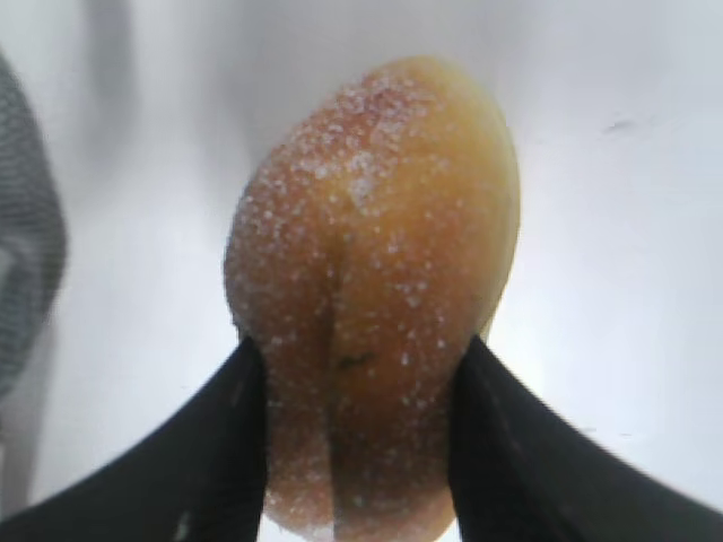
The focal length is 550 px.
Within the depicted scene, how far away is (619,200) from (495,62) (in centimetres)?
5.0

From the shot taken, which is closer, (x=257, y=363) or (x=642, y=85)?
(x=257, y=363)

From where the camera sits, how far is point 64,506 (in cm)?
6.2

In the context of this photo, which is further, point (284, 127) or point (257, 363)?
point (284, 127)

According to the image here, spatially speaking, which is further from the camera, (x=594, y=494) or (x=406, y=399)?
(x=406, y=399)

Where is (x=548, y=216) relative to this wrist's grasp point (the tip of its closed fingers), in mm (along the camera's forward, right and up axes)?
(30, 51, 35)

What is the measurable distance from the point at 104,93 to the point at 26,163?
1.19 inches

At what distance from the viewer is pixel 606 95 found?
13.8 cm

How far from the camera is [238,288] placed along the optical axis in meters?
0.099

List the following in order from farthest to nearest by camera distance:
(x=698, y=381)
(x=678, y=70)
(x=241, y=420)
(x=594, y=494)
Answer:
1. (x=698, y=381)
2. (x=678, y=70)
3. (x=241, y=420)
4. (x=594, y=494)

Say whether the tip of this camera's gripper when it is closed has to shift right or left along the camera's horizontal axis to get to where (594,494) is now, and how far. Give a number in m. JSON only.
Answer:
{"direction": "right", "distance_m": 0.028}

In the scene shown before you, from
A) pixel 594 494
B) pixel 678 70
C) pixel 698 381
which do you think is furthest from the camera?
pixel 698 381

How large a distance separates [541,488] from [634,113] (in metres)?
0.107

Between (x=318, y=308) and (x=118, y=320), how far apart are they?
4.04 inches

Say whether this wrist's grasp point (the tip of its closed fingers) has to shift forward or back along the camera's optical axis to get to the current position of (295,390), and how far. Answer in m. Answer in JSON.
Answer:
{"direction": "back", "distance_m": 0.024}

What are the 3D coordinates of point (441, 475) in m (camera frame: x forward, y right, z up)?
(0.101, 0.014, -0.041)

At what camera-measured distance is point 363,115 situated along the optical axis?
102 mm

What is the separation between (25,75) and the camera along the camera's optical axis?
14.3 centimetres

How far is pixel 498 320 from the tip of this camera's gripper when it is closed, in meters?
0.060

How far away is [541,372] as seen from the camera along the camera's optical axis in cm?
17.2

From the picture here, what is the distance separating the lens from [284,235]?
0.310 ft

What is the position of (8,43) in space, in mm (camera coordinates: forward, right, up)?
(140, -89, 52)

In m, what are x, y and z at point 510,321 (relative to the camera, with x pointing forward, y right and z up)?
(0.165, 0.043, -0.021)

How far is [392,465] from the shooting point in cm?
9.5

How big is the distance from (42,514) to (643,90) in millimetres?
145

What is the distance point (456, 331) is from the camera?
9.6 cm

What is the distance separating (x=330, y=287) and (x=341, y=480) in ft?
0.112
